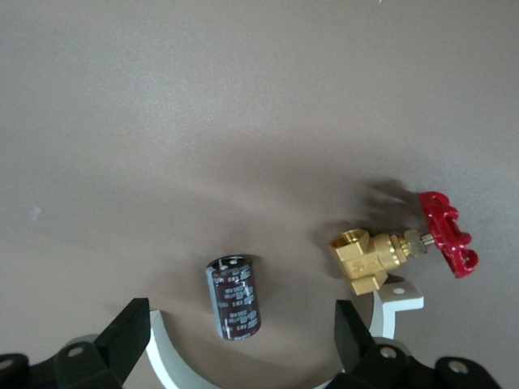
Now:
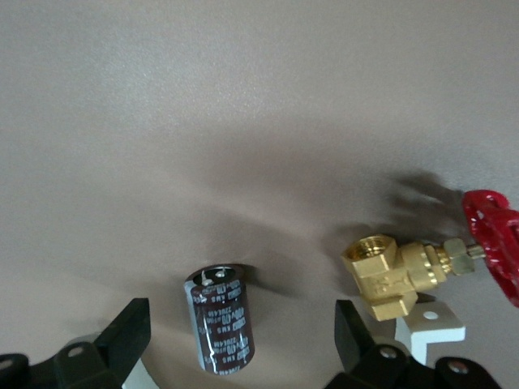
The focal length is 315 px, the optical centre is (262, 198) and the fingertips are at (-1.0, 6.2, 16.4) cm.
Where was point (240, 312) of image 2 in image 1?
[250, 290]
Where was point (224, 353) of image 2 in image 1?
[237, 322]
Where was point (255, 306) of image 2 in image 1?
[262, 286]
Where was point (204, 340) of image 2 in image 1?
[222, 312]
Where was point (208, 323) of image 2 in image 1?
[225, 299]
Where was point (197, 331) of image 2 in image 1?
[216, 305]
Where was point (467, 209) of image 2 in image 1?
[424, 207]
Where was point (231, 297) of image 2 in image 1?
[243, 278]
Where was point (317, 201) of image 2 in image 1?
[308, 203]
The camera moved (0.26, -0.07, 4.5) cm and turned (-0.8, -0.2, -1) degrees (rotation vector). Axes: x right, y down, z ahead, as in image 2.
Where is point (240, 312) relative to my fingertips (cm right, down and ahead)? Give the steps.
In image 1: (250, 290)
Lens distortion: small
Corrected for the turn = (250, 290) rotated by (0.8, 0.2, 1) degrees = (250, 285)
Disparity in y = 285 - 312 = -27 px
Pixels from centre = 285 - 198 = 87 px
Depth = (focal length * move down - pixels from centre * move ahead) / disparity = (315 * (-0.07) - 87 * 4.5) / (-27) = (-22.05 - 391.5) / (-27) = -413.55 / (-27) = 15.3 cm
Right of the camera = (x - centre x) * depth / focal length = (240 - 262) * 15.3 / 315 = -1.1 cm
Down from the camera = (y - centre y) * depth / focal length = (312 - 198) * 15.3 / 315 = 5.5 cm
From the fingertips = (right, down, depth) - fingertips = (-1.1, 5.5, 15.3) - (-1.0, 6.2, 16.4) = (-0.1, -0.7, -1.1) cm
Would closing now pinch that exact spot? yes
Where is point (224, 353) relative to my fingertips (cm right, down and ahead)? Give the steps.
In image 1: (237, 322)
Lens distortion: small
Corrected for the turn = (237, 322) rotated by (0.8, 0.2, 1) degrees = (236, 316)
Disparity in y = 316 - 353 = -37 px
Pixels from centre = 316 - 198 = 118 px
Depth = (focal length * move down - pixels from centre * move ahead) / disparity = (315 * (-0.07) - 118 * 4.5) / (-37) = (-22.05 - 531) / (-37) = -553.05 / (-37) = 14.9 cm
Right of the camera = (x - centre x) * depth / focal length = (224 - 262) * 14.9 / 315 = -1.8 cm
Down from the camera = (y - centre y) * depth / focal length = (353 - 198) * 14.9 / 315 = 7.3 cm
From the fingertips = (right, down, depth) - fingertips = (-1.8, 7.3, 14.9) - (-1.0, 6.2, 16.4) = (-0.8, 1.1, -1.5) cm
Would closing now pinch that exact spot? maybe
